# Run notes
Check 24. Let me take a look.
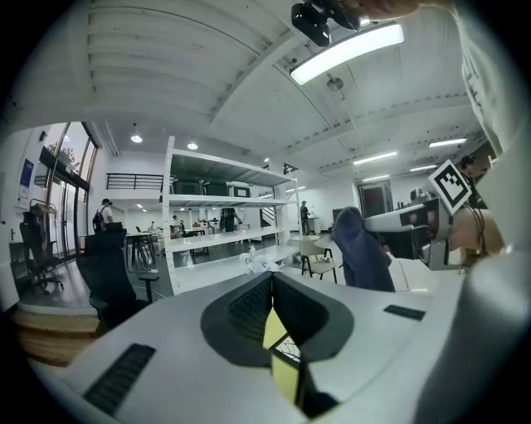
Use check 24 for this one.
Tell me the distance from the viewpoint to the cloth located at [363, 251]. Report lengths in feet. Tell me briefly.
Maybe 0.6 ft.
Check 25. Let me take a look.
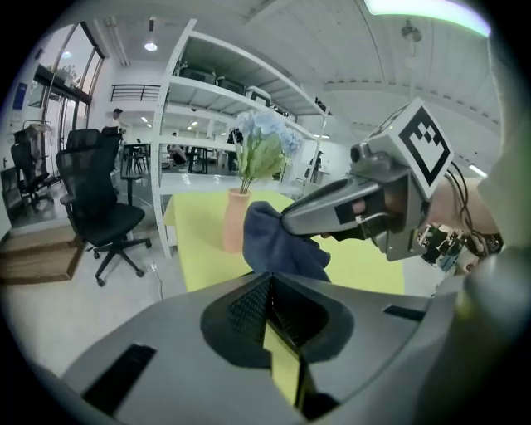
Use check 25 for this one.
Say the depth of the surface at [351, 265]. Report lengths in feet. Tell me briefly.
1.0 ft, roughly.
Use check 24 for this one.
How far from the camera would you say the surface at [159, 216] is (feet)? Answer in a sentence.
The depth is 17.9 ft.
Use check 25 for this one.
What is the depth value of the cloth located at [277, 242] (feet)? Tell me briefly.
Roughly 0.5 ft from the viewpoint.
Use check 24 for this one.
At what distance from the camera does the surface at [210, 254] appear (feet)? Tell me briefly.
Maybe 10.9 ft.
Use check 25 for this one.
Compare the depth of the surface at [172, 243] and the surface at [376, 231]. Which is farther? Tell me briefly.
The surface at [172, 243], by depth.
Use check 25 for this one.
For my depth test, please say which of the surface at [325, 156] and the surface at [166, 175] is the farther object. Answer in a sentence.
The surface at [325, 156] is more distant.
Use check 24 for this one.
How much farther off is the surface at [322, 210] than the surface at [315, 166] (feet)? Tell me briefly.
Around 3.7 ft, I think.
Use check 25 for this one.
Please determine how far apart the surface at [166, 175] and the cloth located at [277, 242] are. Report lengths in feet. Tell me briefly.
About 4.8 ft apart.
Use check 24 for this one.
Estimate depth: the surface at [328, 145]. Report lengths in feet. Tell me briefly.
About 9.2 ft from the camera.
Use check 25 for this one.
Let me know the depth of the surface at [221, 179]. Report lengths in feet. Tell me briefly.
4.7 ft.
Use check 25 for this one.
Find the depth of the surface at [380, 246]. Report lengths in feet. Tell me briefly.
0.4 ft from the camera.
